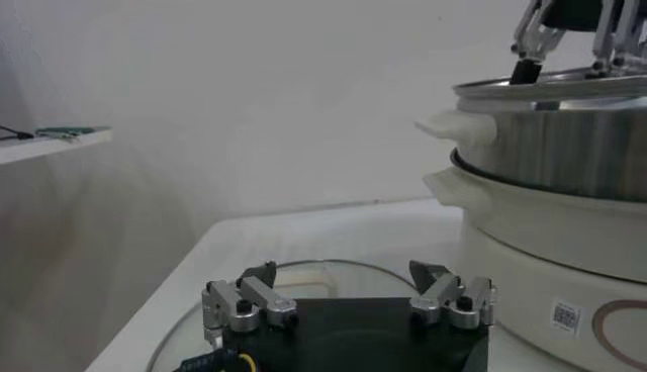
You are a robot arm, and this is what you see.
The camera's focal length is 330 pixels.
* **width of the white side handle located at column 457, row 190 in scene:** 30 mm
